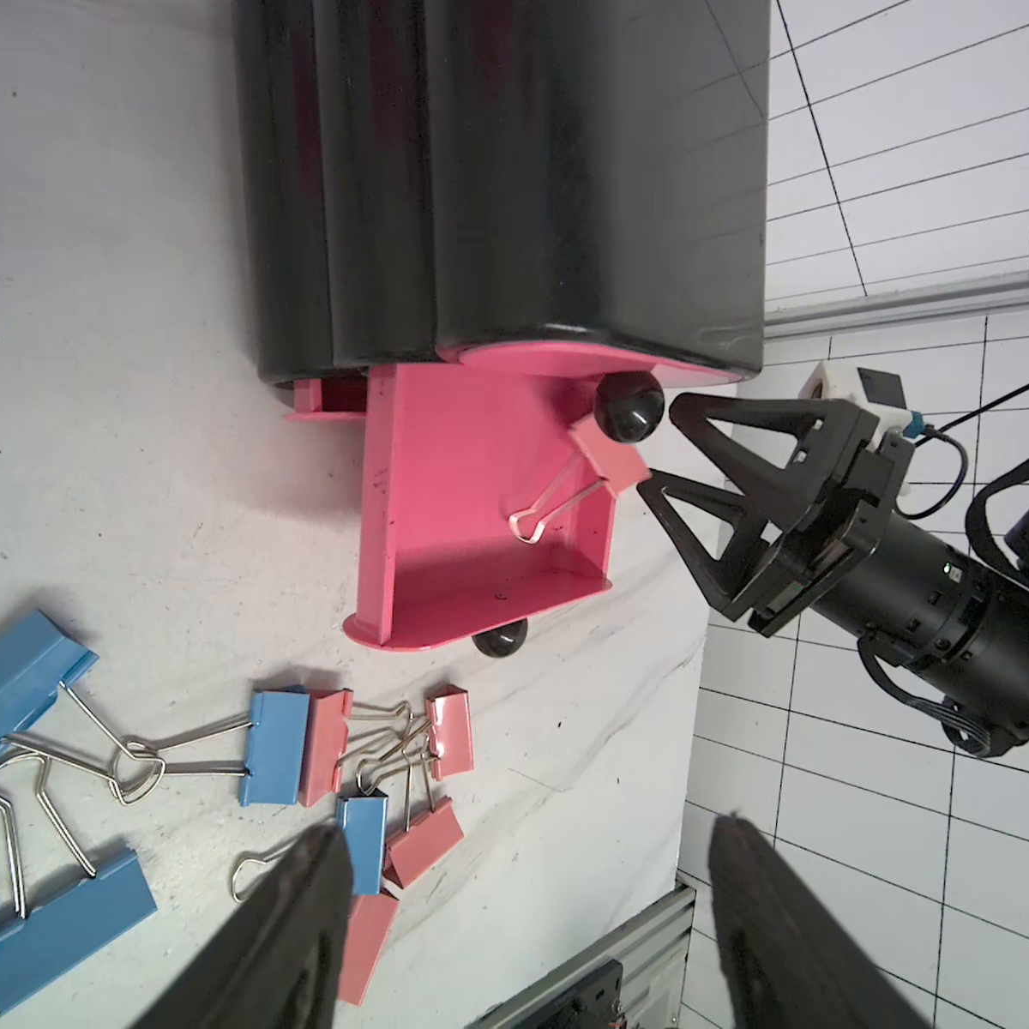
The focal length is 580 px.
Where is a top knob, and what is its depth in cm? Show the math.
Position in the image: (628, 408)
Opposite edges: (594, 407), (664, 407)
Apparent span = 664 - 594 = 70 px
Actual span ~ 2.9 cm
Distance from the camera = focal length * actual span / apparent span = 580 * 2.9 / 70 = 24.0 cm
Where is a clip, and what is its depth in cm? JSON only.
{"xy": [608, 456], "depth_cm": 27.2}
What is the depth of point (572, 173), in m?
0.166
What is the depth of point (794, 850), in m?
0.699
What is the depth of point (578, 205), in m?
0.166
